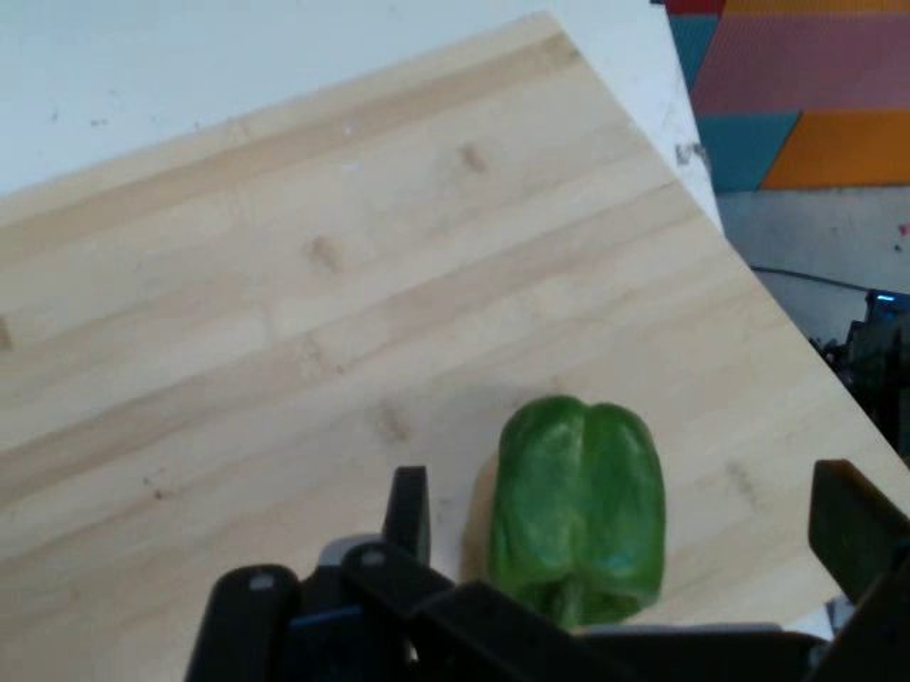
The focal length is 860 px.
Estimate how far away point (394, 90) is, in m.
0.484
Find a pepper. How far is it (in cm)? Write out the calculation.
Pixel: (582, 509)
Edge pixels: (492, 505), (666, 522)
Span in the image = √((666 − 492)² + (522 − 505)²) = 175 px
Physical span ≈ 6.3 cm
Depth = focal length × physical span / span in the image = 860 × 6.3 / 175 = 31.0 cm
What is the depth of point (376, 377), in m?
0.398
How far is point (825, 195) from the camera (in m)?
1.191
